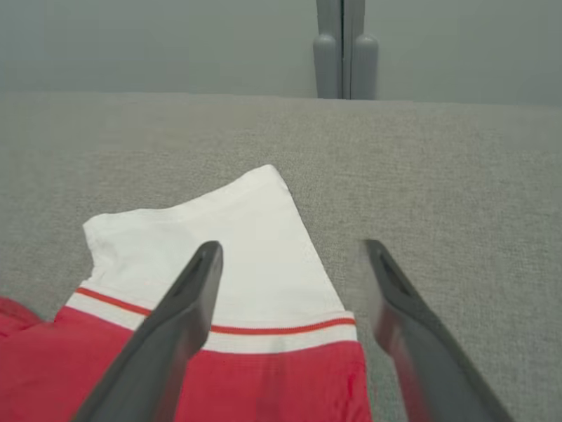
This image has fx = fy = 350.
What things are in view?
In view are a red and white cloth, two dark gripper fingers, a grey textured surface, and a pale panel with grey vertical fittings.

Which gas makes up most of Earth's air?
Nitrogen

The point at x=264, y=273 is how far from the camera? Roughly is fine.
~199 mm

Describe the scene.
A red and white piece of fabric lies on a grey textured surface, with a thin red stripe running across its white part. Two dark, blurry gripper fingers reach in from the bottom of the view. Behind the surface is a plain pale grey-green panel with a pair of vertical grey fittings at the top.

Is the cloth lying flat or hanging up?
The cloth is lying mostly flat on the grey surface.

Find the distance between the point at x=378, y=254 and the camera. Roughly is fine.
~97 mm

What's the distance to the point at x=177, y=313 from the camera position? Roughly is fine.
~79 mm

